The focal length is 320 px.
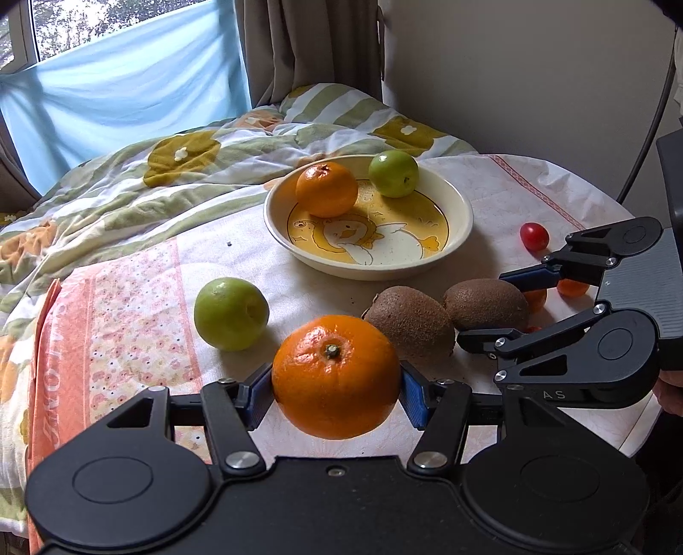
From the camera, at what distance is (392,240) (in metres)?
0.30

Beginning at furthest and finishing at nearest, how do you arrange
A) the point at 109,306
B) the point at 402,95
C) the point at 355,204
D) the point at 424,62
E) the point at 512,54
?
the point at 402,95, the point at 424,62, the point at 512,54, the point at 355,204, the point at 109,306

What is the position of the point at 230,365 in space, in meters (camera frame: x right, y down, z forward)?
(-0.078, 0.051, 0.223)

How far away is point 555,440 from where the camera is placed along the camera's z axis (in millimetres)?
59

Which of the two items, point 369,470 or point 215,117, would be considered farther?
point 215,117

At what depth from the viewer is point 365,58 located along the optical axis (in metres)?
1.16

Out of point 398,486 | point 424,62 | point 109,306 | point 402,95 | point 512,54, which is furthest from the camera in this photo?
point 402,95

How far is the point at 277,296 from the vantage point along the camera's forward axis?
0.869 feet

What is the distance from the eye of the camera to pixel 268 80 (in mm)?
1075

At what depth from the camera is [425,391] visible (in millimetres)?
103

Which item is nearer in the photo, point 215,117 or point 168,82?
point 168,82

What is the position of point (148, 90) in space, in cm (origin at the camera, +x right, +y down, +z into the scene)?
(-83.5, -91.6, 100.7)

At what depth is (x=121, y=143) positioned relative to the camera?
1.09m

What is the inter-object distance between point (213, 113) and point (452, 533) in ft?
5.28

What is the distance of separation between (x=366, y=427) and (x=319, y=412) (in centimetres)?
2.1

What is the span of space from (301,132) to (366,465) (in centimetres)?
93.5

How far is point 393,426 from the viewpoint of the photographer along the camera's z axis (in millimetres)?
190

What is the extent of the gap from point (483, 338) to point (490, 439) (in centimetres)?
6.8

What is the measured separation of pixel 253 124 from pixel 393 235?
0.94 m

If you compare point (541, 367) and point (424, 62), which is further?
point (424, 62)

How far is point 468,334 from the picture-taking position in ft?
0.66

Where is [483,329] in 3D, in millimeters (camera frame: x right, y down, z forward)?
(96, 21, 190)

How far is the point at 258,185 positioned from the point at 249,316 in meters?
0.59
